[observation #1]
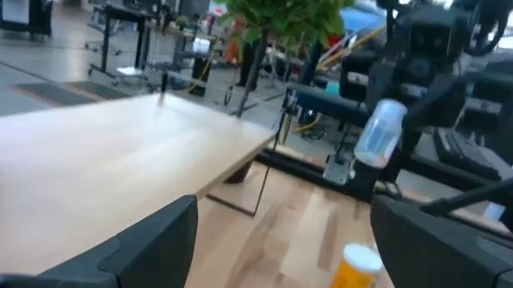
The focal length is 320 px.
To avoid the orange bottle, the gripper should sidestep left.
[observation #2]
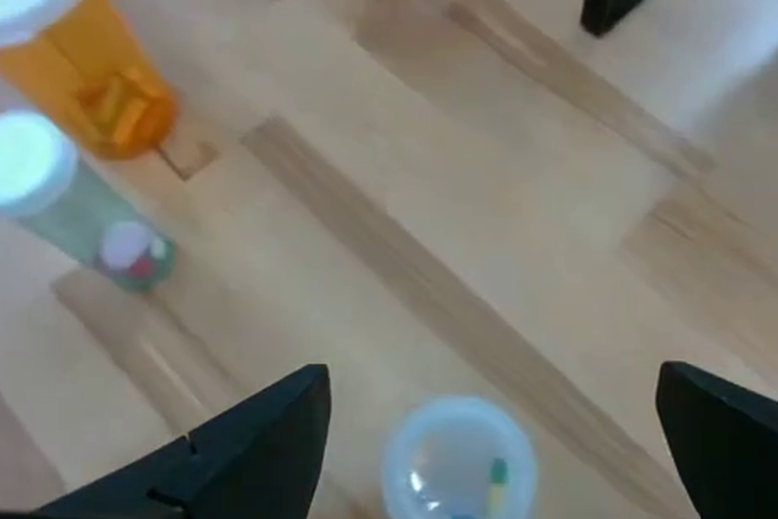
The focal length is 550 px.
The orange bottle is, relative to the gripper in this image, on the left.
